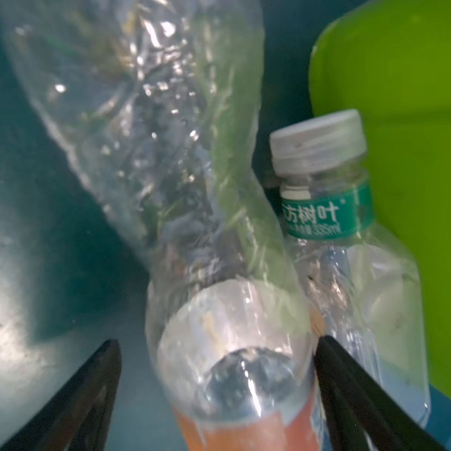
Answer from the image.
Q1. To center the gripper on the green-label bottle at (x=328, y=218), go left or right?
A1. right

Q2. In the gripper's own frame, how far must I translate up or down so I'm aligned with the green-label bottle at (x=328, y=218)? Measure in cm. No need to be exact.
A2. up by 4 centimeters

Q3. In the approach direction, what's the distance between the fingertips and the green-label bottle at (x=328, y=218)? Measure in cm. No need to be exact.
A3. 3 centimeters

